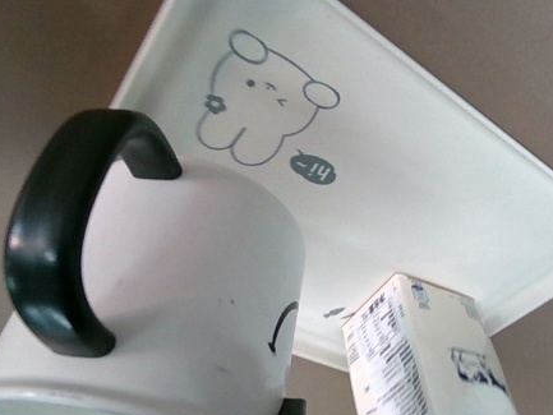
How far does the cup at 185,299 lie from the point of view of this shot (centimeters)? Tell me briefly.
From the viewpoint of this photo, the cup at 185,299 is 12.6 cm away.
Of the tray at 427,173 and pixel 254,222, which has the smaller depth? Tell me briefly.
Comparing the tray at 427,173 with pixel 254,222, the nearer to the camera is pixel 254,222.
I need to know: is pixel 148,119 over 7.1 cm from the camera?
Yep.
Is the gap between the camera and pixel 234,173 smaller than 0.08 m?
Nope.
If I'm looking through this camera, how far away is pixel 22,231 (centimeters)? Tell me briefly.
The distance between the lens and pixel 22,231 is 9.3 cm.
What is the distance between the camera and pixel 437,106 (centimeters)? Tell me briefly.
The depth of pixel 437,106 is 24.7 cm.
